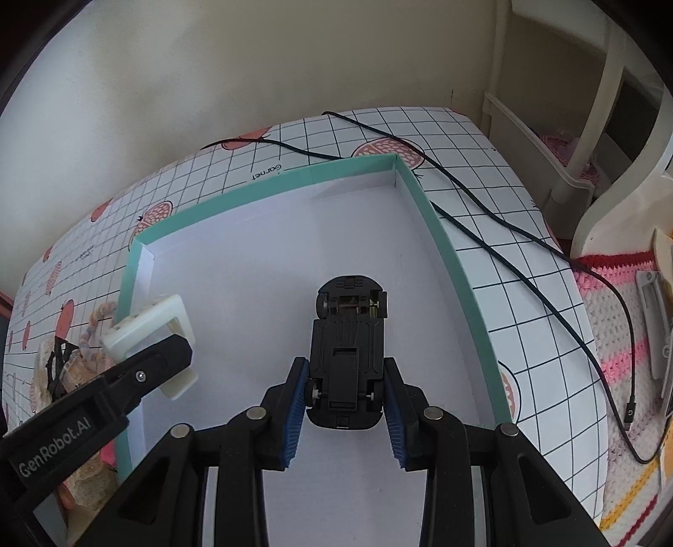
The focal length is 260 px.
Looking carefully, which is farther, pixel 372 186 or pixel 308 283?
pixel 372 186

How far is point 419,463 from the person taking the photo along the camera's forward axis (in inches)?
2.54

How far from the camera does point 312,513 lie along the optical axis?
0.104 meters

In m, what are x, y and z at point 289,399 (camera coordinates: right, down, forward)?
(-0.019, 0.037, 0.087)

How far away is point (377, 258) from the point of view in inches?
6.39

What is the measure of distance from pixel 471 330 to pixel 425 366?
1.23 inches

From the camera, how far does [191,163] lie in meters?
0.255

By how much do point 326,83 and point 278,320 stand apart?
33.6cm

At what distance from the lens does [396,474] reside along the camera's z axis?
0.361 feet

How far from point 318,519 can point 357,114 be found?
0.368 meters

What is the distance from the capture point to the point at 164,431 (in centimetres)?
13.1

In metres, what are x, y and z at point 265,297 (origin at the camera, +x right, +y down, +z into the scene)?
(-0.048, 0.000, 0.161)

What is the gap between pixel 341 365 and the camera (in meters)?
0.109

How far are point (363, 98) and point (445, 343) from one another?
0.357 meters

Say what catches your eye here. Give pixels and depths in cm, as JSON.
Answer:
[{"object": "black toy car", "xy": [347, 349], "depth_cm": 11.2}]

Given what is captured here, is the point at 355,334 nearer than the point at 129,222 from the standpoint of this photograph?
Yes

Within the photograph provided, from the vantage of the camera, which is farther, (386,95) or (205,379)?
(386,95)

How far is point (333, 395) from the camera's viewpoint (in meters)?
0.105
